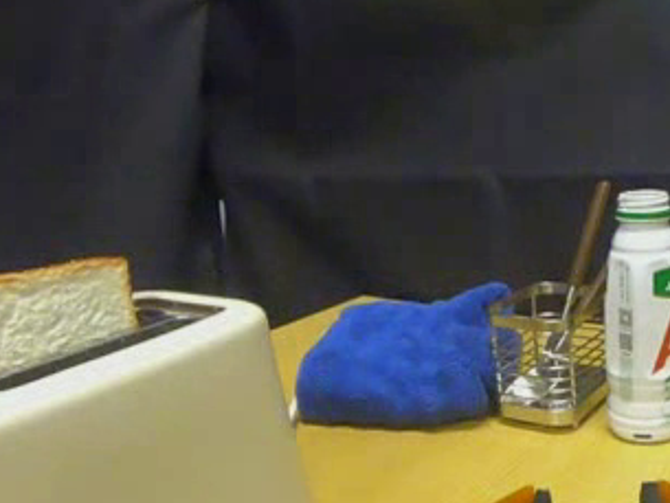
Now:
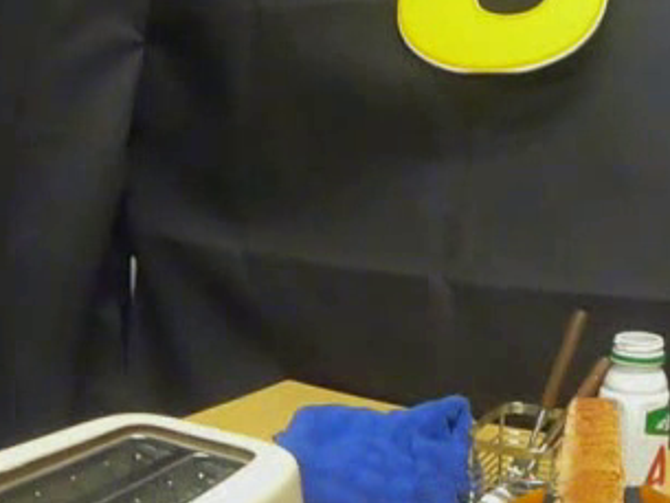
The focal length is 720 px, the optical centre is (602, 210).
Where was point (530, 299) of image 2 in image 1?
[578, 186]
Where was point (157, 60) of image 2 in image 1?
[220, 13]
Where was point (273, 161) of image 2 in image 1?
[333, 88]
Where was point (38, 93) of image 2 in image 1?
[106, 57]
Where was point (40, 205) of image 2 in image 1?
[122, 159]
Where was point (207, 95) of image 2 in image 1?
[268, 37]
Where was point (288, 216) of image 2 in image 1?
[353, 137]
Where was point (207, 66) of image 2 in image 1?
[264, 11]
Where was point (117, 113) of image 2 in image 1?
[188, 67]
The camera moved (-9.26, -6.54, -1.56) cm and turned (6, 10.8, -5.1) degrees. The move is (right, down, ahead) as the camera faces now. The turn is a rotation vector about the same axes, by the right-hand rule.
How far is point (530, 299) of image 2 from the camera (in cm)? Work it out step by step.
In image 1: (578, 186)
Lens distortion: too large to triangulate
Estimated depth ≈ 79.9 cm
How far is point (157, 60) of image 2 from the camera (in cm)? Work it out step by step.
In image 1: (220, 13)
Lens distortion: too large to triangulate
Estimated depth ≈ 96.6 cm
